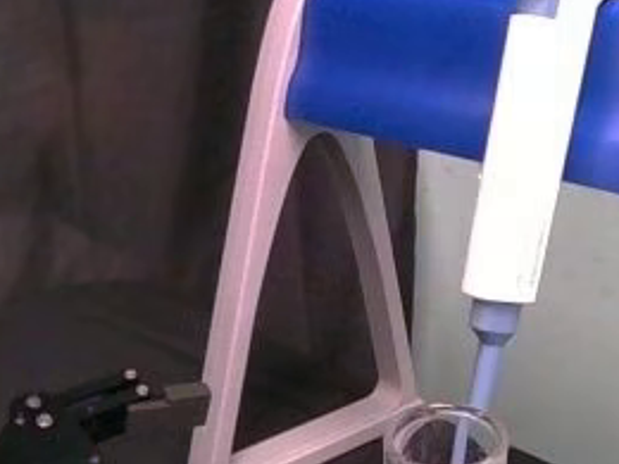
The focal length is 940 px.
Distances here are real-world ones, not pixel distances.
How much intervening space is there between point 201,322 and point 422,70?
1.306 ft

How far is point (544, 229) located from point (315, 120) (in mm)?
152

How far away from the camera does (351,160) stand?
0.505m

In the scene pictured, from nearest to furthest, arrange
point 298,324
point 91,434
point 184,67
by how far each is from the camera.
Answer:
point 91,434
point 184,67
point 298,324

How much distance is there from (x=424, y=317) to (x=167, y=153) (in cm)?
32.8

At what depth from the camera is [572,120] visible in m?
0.345

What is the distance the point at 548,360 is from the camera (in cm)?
88.8

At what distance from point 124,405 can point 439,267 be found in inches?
23.55

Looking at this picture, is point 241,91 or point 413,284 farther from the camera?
point 413,284

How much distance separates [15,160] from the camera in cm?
76.1

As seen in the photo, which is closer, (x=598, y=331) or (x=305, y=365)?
(x=305, y=365)

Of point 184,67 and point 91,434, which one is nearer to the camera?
point 91,434

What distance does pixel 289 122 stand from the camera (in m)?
0.472

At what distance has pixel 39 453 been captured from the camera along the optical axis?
0.335 m

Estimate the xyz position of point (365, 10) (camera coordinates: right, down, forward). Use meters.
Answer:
(0.026, -0.100, 0.427)

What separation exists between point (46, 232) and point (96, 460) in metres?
0.490

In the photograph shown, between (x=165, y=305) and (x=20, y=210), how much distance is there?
0.140 meters

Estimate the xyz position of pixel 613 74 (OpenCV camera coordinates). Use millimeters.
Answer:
(109, -57, 333)

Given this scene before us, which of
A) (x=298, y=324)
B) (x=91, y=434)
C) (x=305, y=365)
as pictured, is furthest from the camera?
(x=298, y=324)

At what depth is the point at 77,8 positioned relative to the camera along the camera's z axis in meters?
0.746

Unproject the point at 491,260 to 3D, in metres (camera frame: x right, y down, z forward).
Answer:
(0.066, 0.010, 0.335)

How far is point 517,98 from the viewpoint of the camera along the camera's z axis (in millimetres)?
324

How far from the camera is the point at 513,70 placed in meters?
0.325
